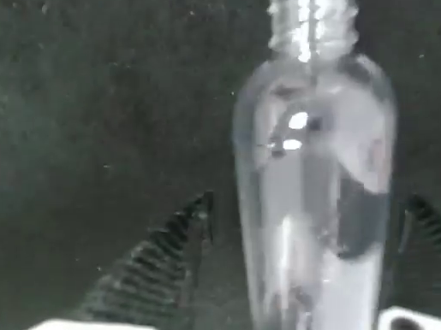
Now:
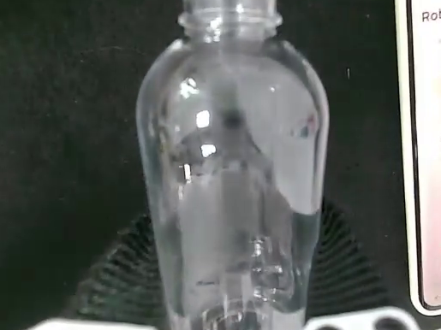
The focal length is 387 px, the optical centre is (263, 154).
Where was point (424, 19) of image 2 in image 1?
out of view
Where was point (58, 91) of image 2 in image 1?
[150, 42]
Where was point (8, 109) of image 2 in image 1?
[82, 44]
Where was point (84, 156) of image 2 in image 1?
[153, 124]
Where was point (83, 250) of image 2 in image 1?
[113, 228]
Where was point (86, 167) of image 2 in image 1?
[152, 138]
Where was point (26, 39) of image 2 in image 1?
out of view
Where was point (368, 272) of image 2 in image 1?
on the gripper
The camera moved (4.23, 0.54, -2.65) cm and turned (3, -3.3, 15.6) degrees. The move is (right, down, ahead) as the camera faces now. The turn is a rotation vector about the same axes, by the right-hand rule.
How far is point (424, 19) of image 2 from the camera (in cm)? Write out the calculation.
Same point in image 1: out of view, so can't triangulate
Depth by eye: about 14.3 cm
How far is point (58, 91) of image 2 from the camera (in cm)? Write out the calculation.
Same point in image 1: (150, 42)
Lens distortion: small
With the camera's turn undone = (150, 42) rotated by (-3, 3.3, -15.6) degrees = (152, 95)
Shift in x = 152 - 58 = 94 px
Pixels from centre = 152 - 263 = -111 px
Depth = (focal length * move right - pixels from centre * move ahead) / shift = (387 * 4.23 - (-111) * (-2.65)) / 94 = (1637.01 - 294.15) / 94 = 1342.86 / 94 = 14.3 cm
